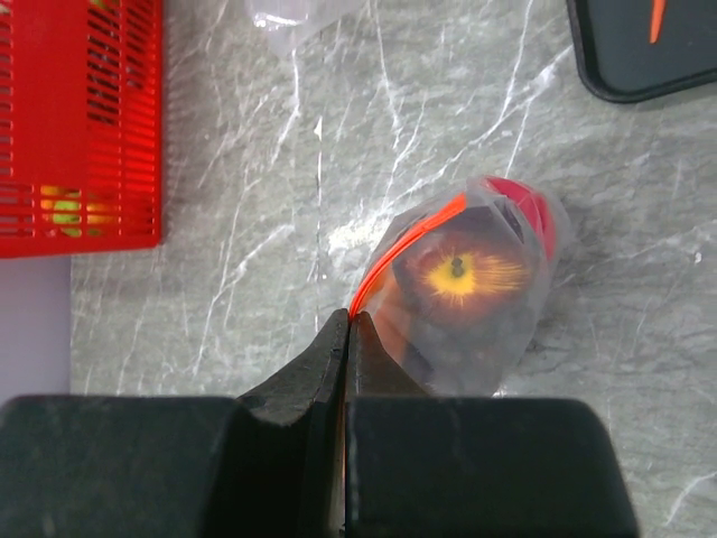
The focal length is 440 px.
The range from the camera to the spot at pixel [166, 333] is 60.8 centimeters.
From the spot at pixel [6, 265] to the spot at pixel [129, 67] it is 37.5 centimeters.
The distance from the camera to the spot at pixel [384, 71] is 44.3 centimeters.
